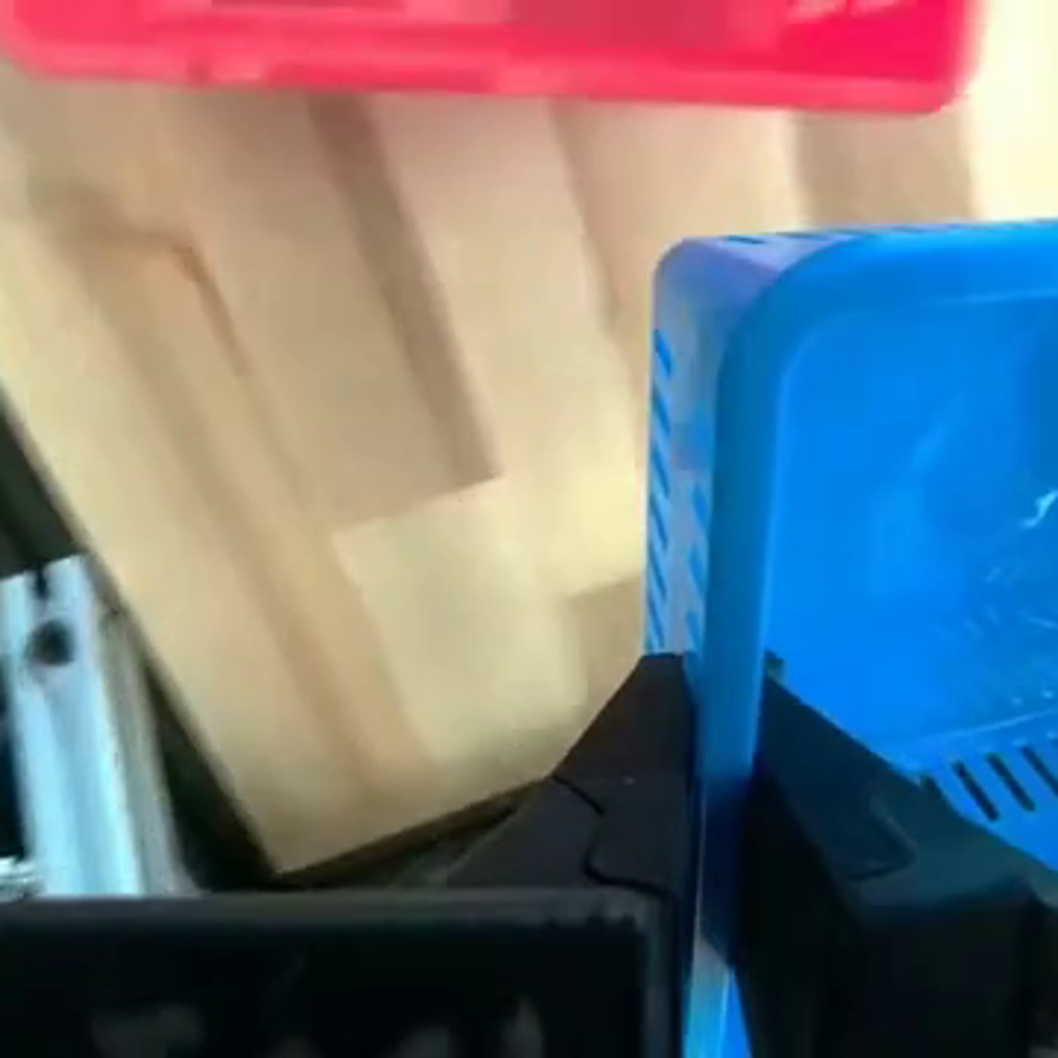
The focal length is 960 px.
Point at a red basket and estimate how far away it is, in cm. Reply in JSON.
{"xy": [780, 54], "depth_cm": 15.6}
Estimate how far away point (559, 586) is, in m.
0.25
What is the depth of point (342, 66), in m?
0.14
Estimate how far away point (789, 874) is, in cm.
7.0
